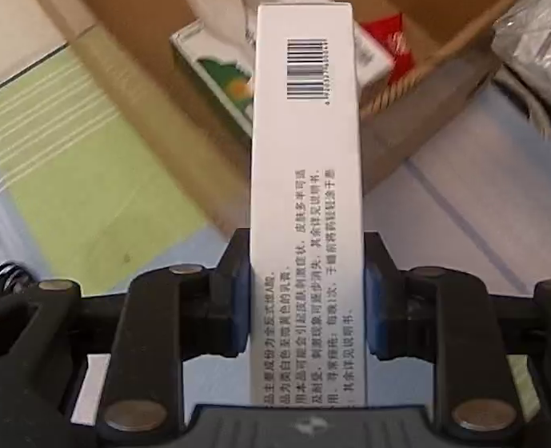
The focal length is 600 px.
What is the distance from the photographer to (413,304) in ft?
0.354

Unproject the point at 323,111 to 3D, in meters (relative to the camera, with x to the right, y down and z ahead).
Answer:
(0.012, -0.027, 0.144)

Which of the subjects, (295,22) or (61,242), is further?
(61,242)

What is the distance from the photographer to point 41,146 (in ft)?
1.234

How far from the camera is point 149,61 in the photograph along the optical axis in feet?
1.296

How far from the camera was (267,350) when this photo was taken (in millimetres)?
133

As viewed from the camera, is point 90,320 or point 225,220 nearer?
point 90,320

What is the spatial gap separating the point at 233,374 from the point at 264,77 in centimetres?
22.2

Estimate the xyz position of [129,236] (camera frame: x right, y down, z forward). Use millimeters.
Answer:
(-89, 9, 358)

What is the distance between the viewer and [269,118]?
0.473ft

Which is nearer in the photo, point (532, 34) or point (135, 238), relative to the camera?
point (532, 34)

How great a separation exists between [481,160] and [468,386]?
1.094 feet

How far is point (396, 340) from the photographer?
10.8cm

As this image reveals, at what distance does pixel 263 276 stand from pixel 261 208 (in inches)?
0.63

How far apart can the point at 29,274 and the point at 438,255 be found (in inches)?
9.73

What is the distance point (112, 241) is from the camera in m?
0.357

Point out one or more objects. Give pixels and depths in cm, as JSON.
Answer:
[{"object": "long white carton", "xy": [307, 151], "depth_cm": 14.2}]

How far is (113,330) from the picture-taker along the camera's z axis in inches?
3.93
